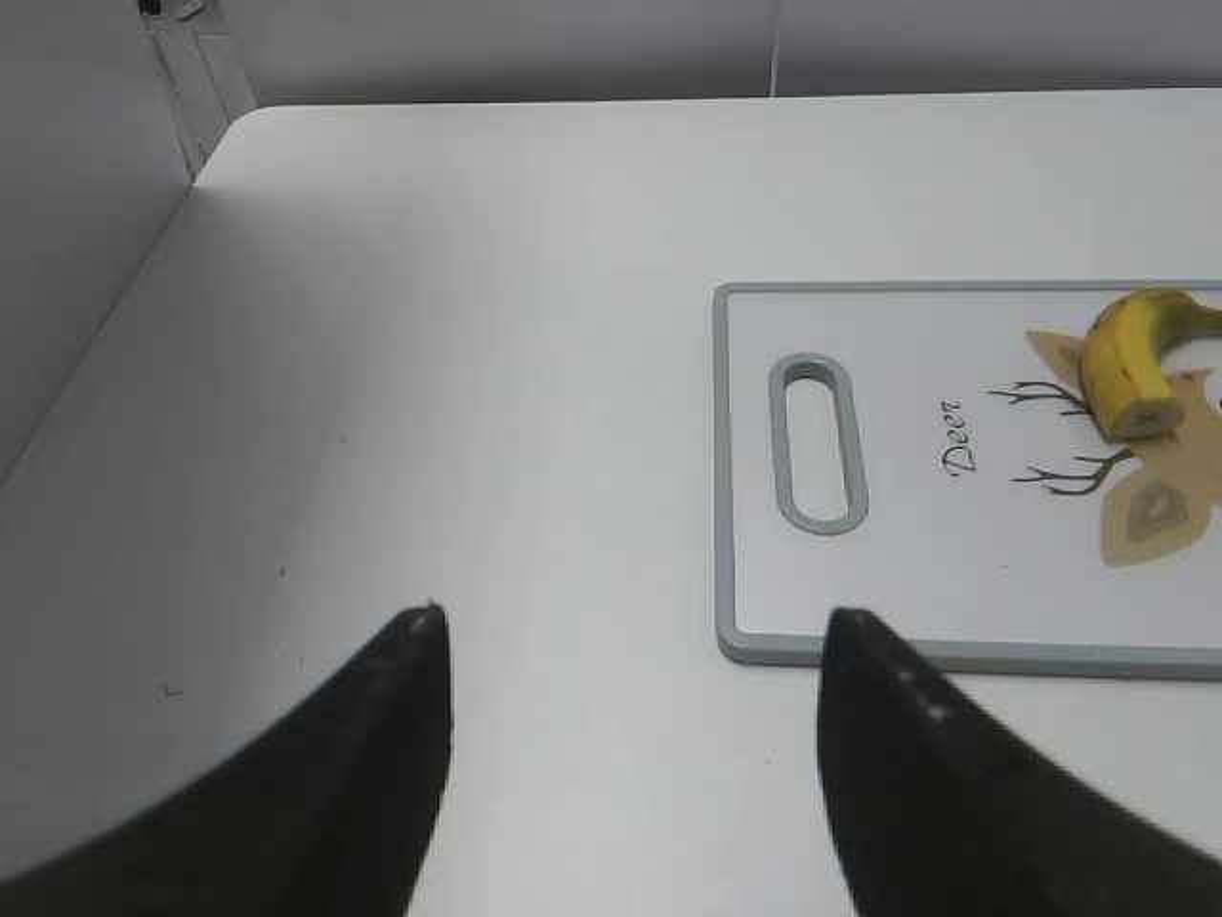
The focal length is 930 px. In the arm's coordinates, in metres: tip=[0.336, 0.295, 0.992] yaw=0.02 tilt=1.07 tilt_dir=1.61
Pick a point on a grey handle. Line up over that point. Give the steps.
Grey handle: at (816, 367)
Going straight down, the gripper lands: below the picture
Error right in the picture ≈ 0.094 m
Error up in the picture ≈ 0.284 m
Picture right, in the arm's axes = (cos(yaw), sin(yaw)) = (cos(0.02), sin(0.02)) = (1.000, 0.020)
Picture up, in the arm's axes = (-sin(yaw), cos(yaw)) = (-0.020, 1.000)
Move = error right × picture right + error up × picture up = 0.094 × (1.000, 0.020) + 0.284 × (-0.020, 1.000) = (0.088, 0.286) m
Target = tip + move = (0.336, 0.295) + (0.088, 0.286) = (0.424, 0.581) m
Distance to move = √(0.088² + 0.286²) = 0.299 m
Already lined up (within 0.02 m)? 0.299 ≥ 0.02, so no
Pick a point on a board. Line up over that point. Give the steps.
Board: at (1024, 545)
Going straight down, the gripper lands: below the picture
Error right in the picture ≈ 0.165 m
Error up in the picture ≈ 0.173 m
Picture right, in the arm's axes = (cos(yaw), sin(yaw)) = (cos(0.02), sin(0.02)) = (1.000, 0.020)
Picture up, in the arm's axes = (-sin(yaw), cos(yaw)) = (-0.020, 1.000)
Move = error right × picture right + error up × picture up = 0.165 × (1.000, 0.020) + 0.173 × (-0.020, 1.000) = (0.162, 0.176) m
Target = tip + move = (0.336, 0.295) + (0.162, 0.176) = (0.498, 0.471) m
Distance to move = √(0.162² + 0.176²) = 0.239 m
Already lined up (within 0.02 m)? 0.239 ≥ 0.02, so no
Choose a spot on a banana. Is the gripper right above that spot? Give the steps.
Banana: at (1135, 402)
Going straight down, the gripper lands: below the picture
Error right in the picture ≈ 0.221 m
Error up in the picture ≈ 0.229 m
Picture right, in the arm's axes = (cos(yaw), sin(yaw)) = (cos(0.02), sin(0.02)) = (1.000, 0.020)
Picture up, in the arm's axes = (-sin(yaw), cos(yaw)) = (-0.020, 1.000)
Move = error right × picture right + error up × picture up = 0.221 × (1.000, 0.020) + 0.229 × (-0.020, 1.000) = (0.216, 0.233) m
Target = tip + move = (0.336, 0.295) + (0.216, 0.233) = (0.552, 0.528) m
Distance to move = √(0.216² + 0.233²) = 0.318 m
Lined up (within 0.02 m)? 0.318 ≥ 0.02, so no
